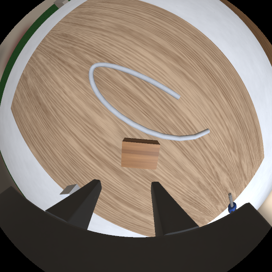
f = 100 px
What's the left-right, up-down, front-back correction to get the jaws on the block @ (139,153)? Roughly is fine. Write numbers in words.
right: one centimetre, up: one centimetre, forward: four centimetres
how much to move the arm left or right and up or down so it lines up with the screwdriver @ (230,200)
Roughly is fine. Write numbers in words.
right: twenty-three centimetres, down: twelve centimetres
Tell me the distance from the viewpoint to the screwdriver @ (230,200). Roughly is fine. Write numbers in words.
thirteen centimetres
